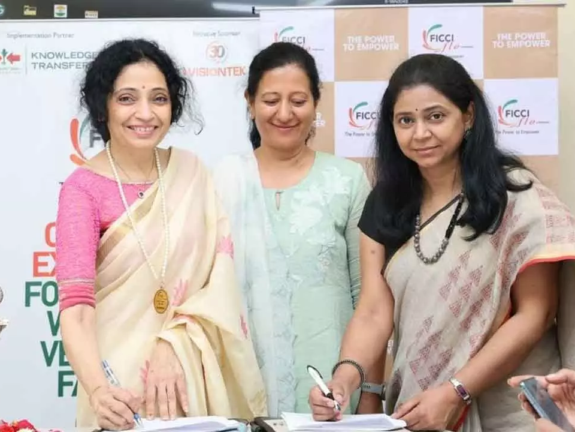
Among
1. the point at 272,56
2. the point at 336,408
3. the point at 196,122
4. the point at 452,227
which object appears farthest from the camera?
the point at 196,122

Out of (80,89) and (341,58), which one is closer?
(80,89)

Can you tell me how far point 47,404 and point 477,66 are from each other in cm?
233

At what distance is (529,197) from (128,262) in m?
1.05

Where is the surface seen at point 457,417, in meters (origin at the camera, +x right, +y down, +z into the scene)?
(0.42, 0.50, 2.00)

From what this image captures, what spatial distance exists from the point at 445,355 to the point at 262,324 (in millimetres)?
595

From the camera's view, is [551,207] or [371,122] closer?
[551,207]

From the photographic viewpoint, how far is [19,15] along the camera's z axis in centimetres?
356

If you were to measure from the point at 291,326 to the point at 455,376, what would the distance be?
24.6 inches

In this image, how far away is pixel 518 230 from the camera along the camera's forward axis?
2.01 metres

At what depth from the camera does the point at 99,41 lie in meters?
3.53

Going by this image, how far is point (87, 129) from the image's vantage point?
3481 mm

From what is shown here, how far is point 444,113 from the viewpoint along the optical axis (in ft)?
6.94

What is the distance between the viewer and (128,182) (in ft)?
7.17

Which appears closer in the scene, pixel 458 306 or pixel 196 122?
pixel 458 306

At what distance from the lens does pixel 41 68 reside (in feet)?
11.5

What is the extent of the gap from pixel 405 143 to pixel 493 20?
4.96 feet

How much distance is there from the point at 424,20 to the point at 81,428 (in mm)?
2291

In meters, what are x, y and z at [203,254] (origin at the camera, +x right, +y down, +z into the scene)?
(-0.23, 0.10, 2.21)

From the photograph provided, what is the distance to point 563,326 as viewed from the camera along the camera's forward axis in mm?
2050

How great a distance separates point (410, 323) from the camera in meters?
2.16

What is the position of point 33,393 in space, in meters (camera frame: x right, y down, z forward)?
(-1.09, 0.76, 3.44)

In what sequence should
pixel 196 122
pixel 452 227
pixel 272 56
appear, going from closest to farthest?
1. pixel 452 227
2. pixel 272 56
3. pixel 196 122
